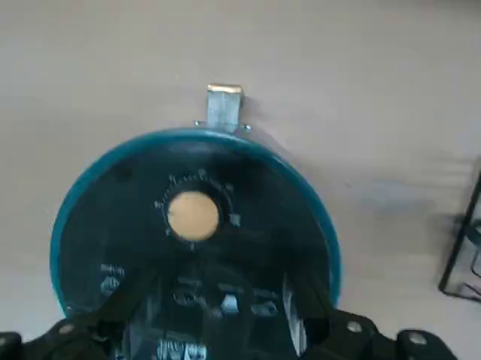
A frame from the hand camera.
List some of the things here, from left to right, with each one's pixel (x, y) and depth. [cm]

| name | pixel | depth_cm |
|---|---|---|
| dark teal round appliance | [112, 223] | 19.9 |
| black wire tray | [461, 277] | 46.1 |

